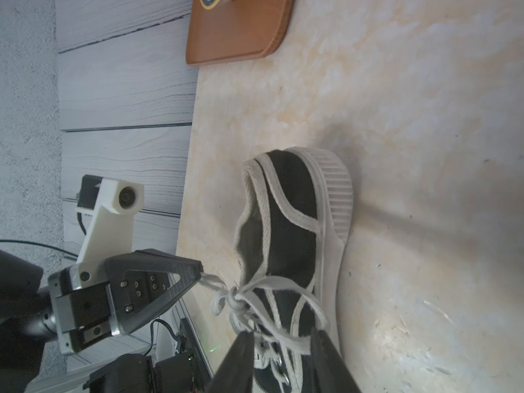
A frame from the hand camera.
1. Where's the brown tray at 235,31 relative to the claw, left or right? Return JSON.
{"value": "left"}
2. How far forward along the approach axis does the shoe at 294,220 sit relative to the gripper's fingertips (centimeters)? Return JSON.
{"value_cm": 6.1}
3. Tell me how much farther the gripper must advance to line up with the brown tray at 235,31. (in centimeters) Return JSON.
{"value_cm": 33.1}
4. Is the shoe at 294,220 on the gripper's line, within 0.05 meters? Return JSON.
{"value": true}
